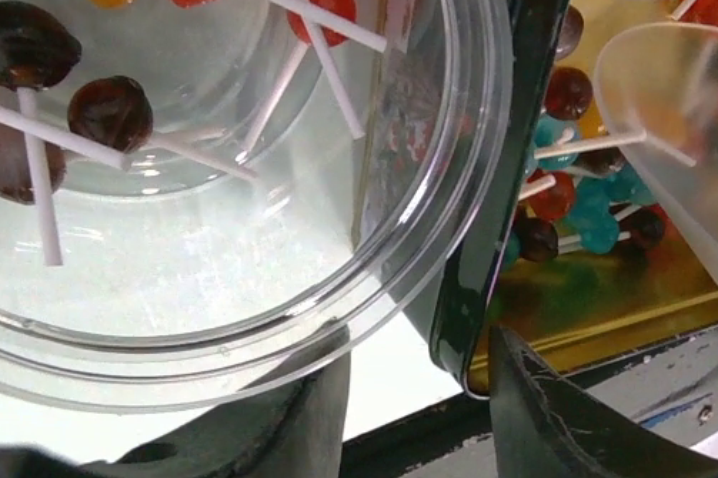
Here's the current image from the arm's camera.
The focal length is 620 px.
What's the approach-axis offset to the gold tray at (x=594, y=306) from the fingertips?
0.031 m
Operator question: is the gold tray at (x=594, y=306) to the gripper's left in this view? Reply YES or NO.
NO
